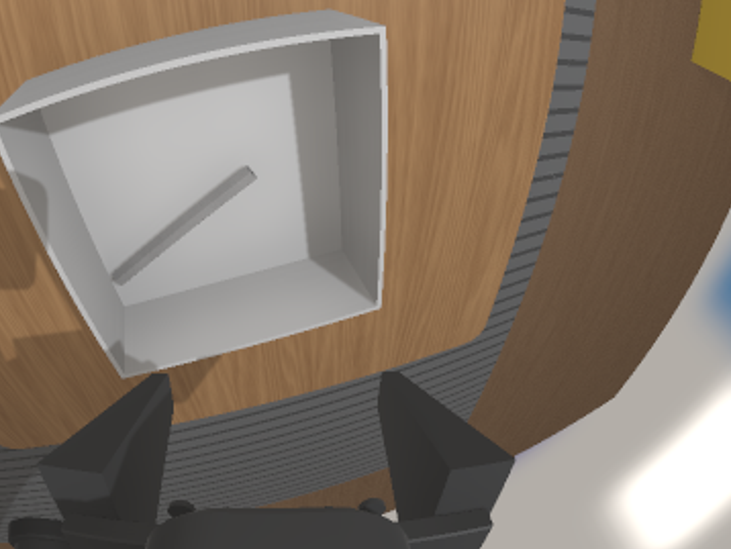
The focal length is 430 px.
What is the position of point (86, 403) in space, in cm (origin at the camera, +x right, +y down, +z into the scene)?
(-17.4, 8.5, 22.7)

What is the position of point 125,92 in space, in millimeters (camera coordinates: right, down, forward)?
(-86, -68, 132)

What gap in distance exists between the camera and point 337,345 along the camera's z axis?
28.4cm

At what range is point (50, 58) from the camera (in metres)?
0.112

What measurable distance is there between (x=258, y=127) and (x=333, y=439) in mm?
304

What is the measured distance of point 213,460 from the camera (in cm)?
33.1

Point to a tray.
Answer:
[188, 147]

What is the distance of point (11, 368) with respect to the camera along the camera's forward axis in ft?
0.610

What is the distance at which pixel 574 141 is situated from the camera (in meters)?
1.645

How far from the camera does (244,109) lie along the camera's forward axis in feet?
0.518

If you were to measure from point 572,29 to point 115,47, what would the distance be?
0.232 m

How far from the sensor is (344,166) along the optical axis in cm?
18.6

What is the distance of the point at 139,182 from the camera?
15.7cm

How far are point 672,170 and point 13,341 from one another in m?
2.999
